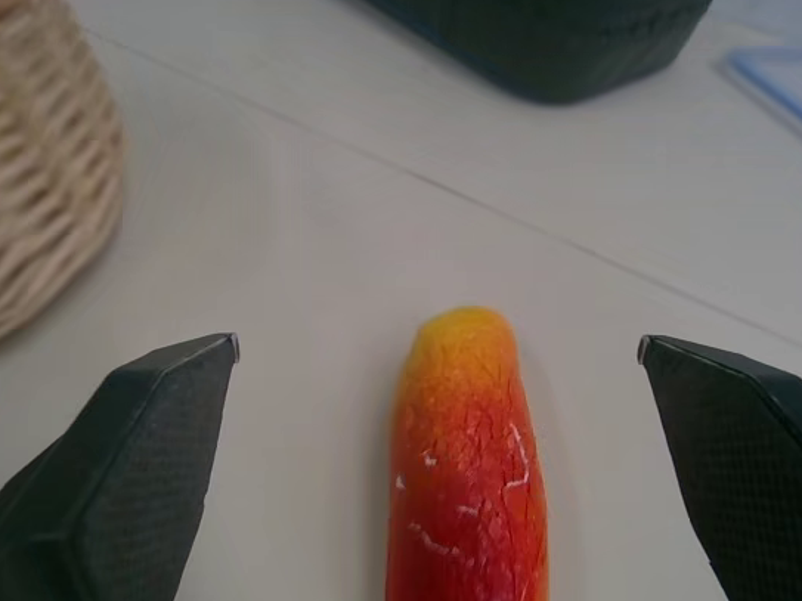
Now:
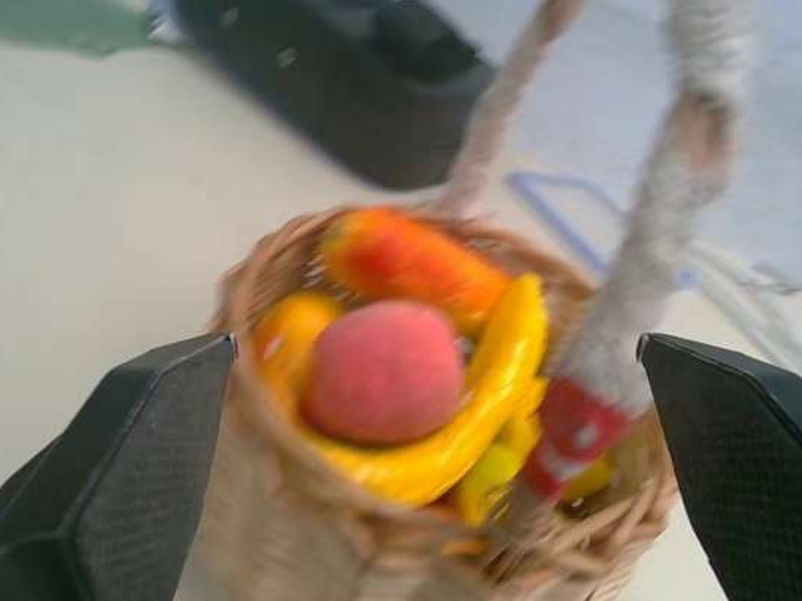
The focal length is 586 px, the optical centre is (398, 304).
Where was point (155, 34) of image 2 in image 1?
out of view
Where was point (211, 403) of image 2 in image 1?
on the gripper
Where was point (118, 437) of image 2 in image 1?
on the gripper
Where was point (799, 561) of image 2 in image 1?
on the gripper
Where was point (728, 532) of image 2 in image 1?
on the gripper
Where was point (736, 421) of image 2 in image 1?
on the gripper
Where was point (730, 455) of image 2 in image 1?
on the gripper
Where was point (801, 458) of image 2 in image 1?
on the gripper
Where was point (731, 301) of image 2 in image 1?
out of view
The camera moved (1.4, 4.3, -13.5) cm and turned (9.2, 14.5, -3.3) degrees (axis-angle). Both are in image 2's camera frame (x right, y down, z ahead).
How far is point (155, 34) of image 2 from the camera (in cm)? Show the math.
In image 1: out of view, so can't triangulate
Estimated depth ≈ 55.9 cm
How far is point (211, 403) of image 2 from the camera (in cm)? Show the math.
In image 1: it moves with the camera, so can't triangulate
Estimated depth ≈ 9.2 cm
